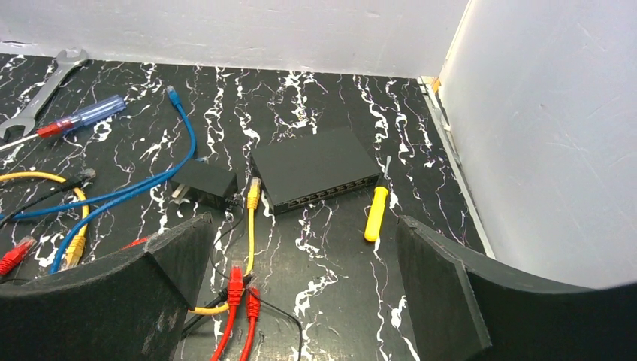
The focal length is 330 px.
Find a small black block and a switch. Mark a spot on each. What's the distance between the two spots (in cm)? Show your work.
Small black block: at (204, 187), depth ≈ 40.0 cm
Switch: at (315, 168), depth ≈ 44.8 cm
Difference in the image plane ≈ 13.9 cm
Depth difference = 44.8 − 40.0 = 4.8 cm
Distance = √(difference in the image plane² + depth difference²) = √(13.9² + 4.8²) = 14.7 cm
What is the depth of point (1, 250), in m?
0.36
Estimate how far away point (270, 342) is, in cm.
33.3
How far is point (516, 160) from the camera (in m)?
0.43
